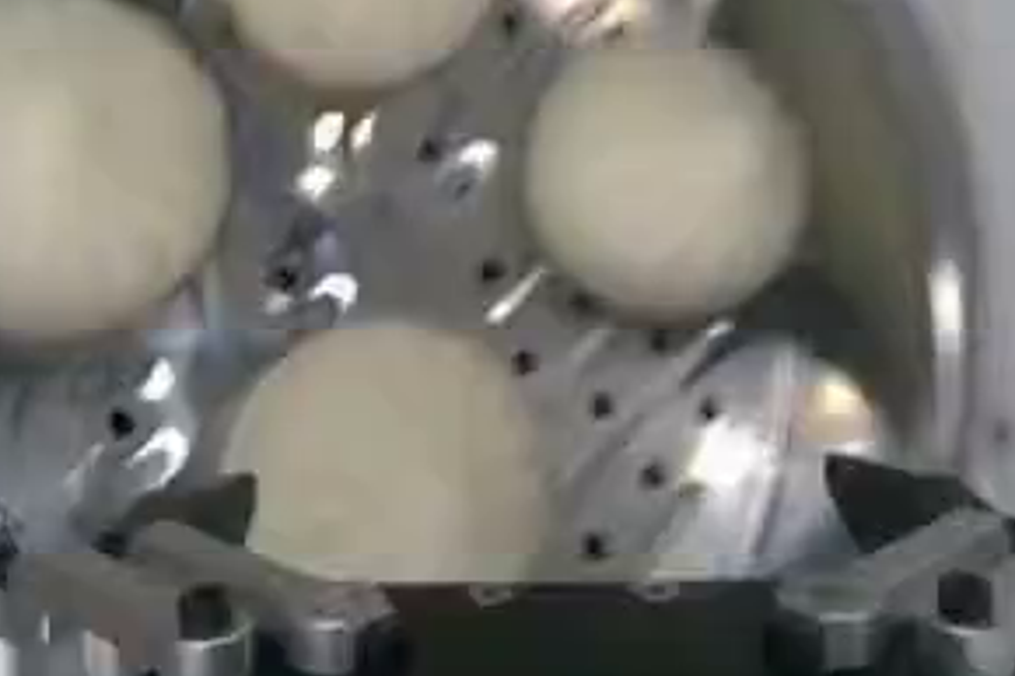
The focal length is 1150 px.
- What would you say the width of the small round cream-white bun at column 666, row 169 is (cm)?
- Probably around 6.8 cm.
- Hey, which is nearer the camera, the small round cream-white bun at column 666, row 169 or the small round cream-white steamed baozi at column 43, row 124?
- It's the small round cream-white steamed baozi.
